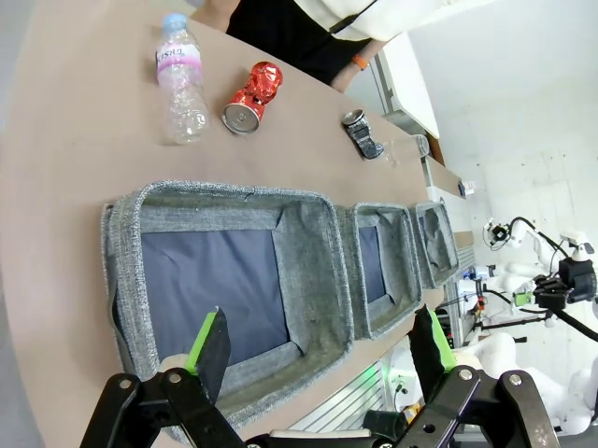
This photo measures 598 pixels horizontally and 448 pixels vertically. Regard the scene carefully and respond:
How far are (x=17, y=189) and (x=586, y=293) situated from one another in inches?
34.30

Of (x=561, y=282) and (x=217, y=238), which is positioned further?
(x=561, y=282)

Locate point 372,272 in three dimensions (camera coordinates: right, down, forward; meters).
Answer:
(0.149, 0.088, 0.694)

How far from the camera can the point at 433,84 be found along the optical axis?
113.32 inches

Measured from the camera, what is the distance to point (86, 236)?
273 millimetres

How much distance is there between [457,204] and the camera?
2455mm

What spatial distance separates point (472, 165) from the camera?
3323 mm

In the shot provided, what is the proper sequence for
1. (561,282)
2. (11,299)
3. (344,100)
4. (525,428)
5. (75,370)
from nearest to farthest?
(525,428) < (11,299) < (75,370) < (561,282) < (344,100)

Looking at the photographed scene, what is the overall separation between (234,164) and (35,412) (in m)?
0.38

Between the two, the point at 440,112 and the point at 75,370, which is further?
the point at 440,112

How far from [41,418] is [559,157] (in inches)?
155.41

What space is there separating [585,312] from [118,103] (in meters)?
4.06

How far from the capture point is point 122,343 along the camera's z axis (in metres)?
0.26

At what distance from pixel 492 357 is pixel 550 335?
10.127 feet

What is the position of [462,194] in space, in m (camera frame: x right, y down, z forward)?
(1.457, -0.317, 2.804)

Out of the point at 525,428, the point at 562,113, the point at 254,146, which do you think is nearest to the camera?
the point at 525,428

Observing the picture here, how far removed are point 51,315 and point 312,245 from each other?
33.9 cm

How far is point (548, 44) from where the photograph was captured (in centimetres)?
199.6

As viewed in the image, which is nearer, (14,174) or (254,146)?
(14,174)

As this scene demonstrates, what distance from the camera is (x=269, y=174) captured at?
1.632ft

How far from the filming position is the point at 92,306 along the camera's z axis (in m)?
0.27

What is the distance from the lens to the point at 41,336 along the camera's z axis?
0.22m

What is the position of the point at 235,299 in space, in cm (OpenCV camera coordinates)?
(-7.9, 8.4, 39.9)
